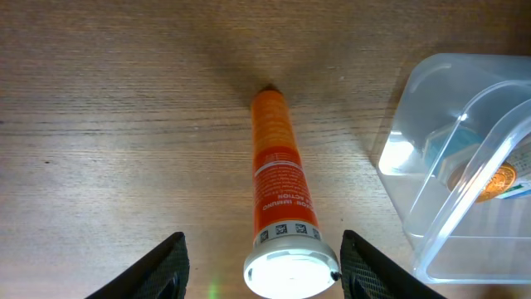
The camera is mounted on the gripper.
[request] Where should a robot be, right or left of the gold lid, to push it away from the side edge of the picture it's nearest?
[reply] right
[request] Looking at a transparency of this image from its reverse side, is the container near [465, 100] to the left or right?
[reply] left
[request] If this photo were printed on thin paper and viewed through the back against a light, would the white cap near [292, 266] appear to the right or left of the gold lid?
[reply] right
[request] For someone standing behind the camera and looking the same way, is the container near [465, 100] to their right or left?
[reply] right
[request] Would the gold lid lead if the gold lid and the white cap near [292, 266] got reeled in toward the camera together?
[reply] no
